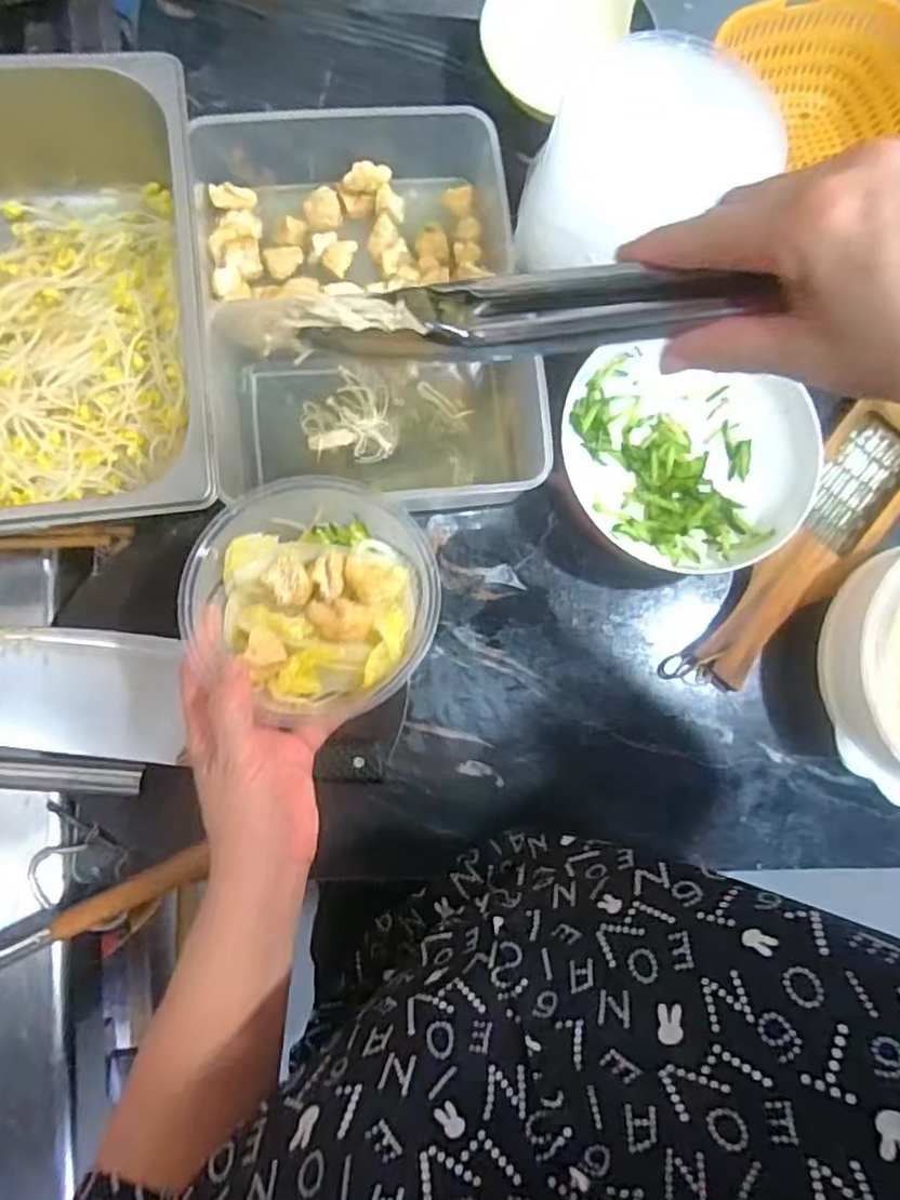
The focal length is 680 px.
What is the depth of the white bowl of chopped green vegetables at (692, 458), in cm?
53.0
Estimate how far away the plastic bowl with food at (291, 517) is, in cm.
40.2
